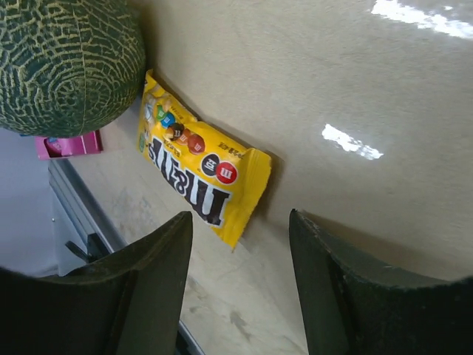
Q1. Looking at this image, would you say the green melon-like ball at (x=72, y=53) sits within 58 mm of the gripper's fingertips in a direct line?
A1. No

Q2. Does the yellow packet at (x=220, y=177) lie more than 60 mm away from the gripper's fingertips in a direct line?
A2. No

